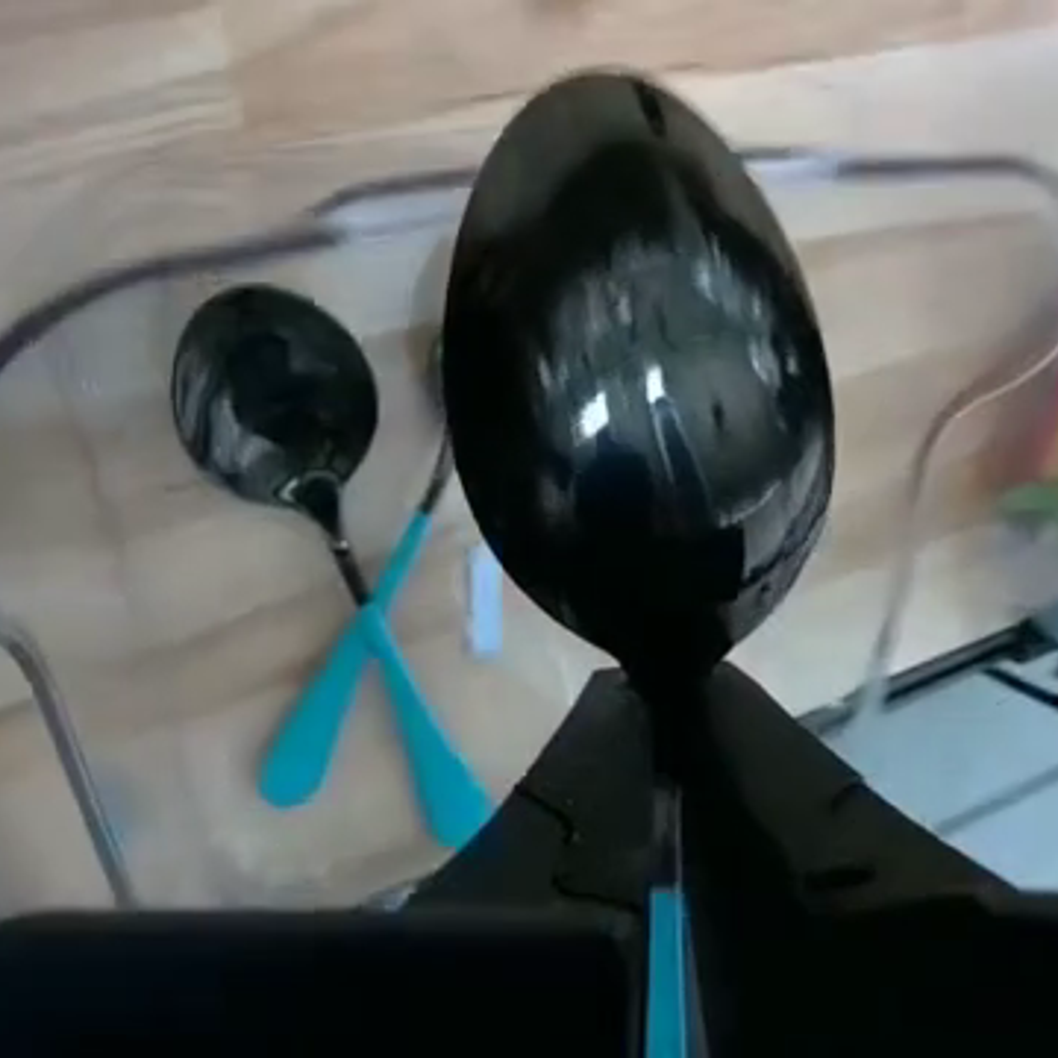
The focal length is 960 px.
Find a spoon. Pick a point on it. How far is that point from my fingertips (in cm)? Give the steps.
Where the fingertips would meet: pixel (646, 705), depth ≈ 11.0 cm
Spoon: pixel (639, 398), depth ≈ 9.4 cm
Forward = object depth - fingertip depth = 9.4 - 11.0 = -1.6 cm
Right of the fingertips ≈ -0.2 cm
Down from the fingertips ≈ -3.3 cm
Straight-line distance = √(forward² + right² + down²) = √((-1.6)² + (-0.2)² + (-3.3)²) = 3.7 cm
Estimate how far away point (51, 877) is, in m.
0.260
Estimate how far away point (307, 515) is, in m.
0.231
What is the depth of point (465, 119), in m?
0.202
